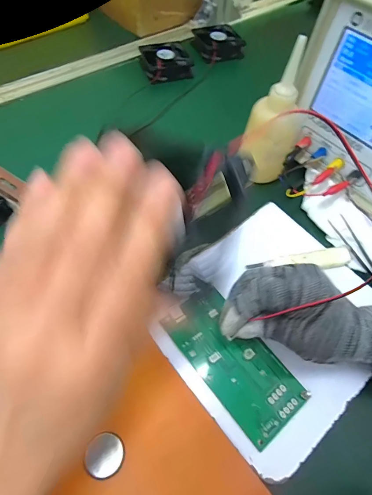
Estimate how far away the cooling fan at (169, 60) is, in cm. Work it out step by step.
Endpoints: (140, 63), (193, 63)
Actual size ≈ 9.4 cm
Apparent size = 193 - 140 = 53 px
Focal length ≈ 310 px
Depth = focal length * actual size / apparent size = 310 * 9.4 / 53 = 55.0 cm
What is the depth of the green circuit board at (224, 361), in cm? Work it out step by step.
Endpoints: (180, 305), (285, 424)
Actual size ≈ 14.4 cm
Apparent size = sqrt((285 - 180)^2 + (424 - 305)^2) = 159 px
Depth = focal length * actual size / apparent size = 310 * 14.4 / 159 = 28.1 cm
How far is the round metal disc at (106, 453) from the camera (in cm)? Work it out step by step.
Endpoints: (103, 432), (103, 480)
Actual size ≈ 3.6 cm
Apparent size = 480 - 432 = 48 px
Depth = focal length * actual size / apparent size = 310 * 3.6 / 48 = 23.2 cm
